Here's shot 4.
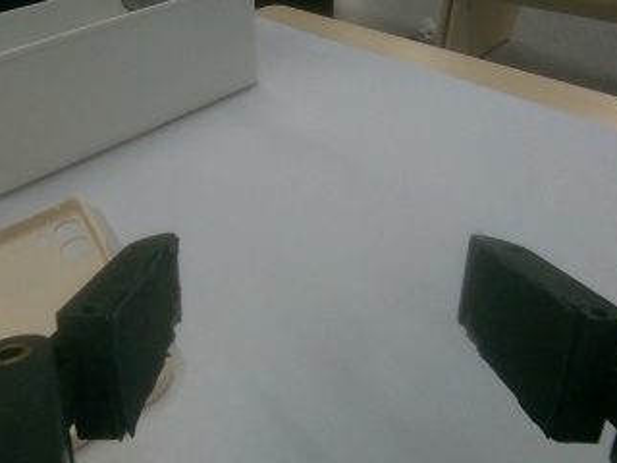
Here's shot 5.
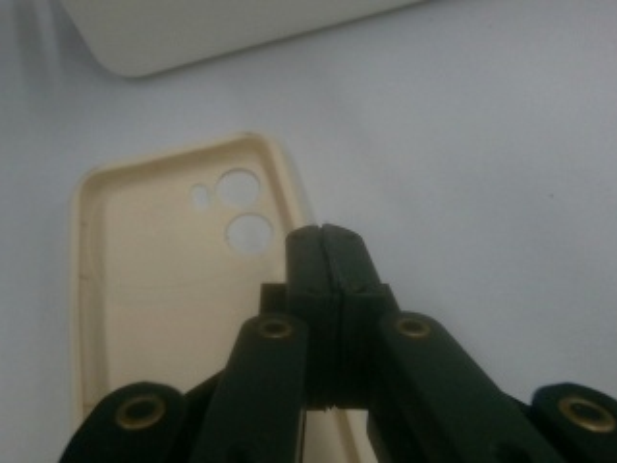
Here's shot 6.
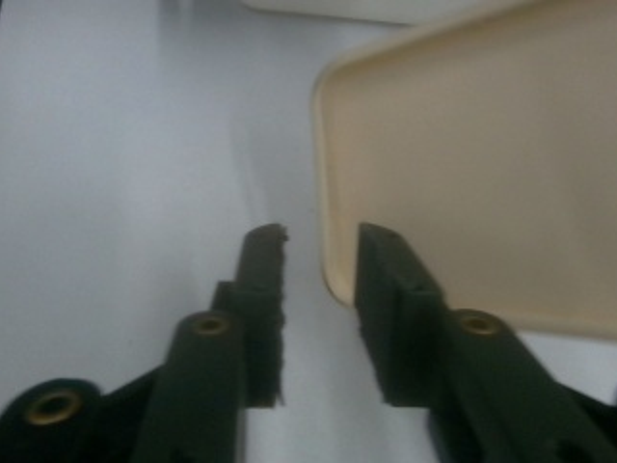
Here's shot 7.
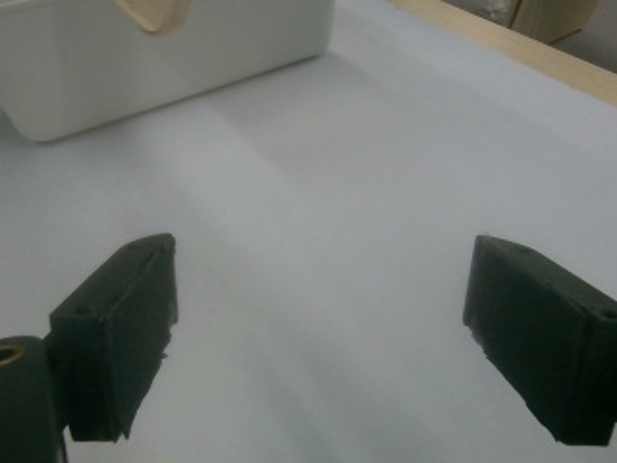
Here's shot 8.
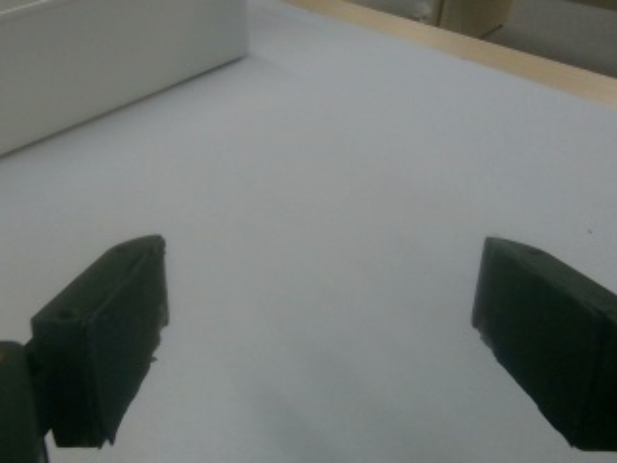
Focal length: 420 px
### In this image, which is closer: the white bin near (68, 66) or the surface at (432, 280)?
Closer: the surface at (432, 280)

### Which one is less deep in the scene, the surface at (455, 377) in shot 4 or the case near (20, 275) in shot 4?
The surface at (455, 377) in shot 4 is in front.

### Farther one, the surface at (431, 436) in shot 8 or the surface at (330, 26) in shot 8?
That's the surface at (330, 26) in shot 8.

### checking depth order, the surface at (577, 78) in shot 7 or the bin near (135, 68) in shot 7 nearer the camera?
The bin near (135, 68) in shot 7 sits closer.

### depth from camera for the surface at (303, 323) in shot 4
Looks like 21.6cm.

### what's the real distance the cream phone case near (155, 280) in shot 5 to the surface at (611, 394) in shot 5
Close to 15.2cm.

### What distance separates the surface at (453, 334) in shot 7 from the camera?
Looks like 20.4cm.

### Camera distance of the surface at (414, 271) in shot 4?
It's about 23.7cm away.

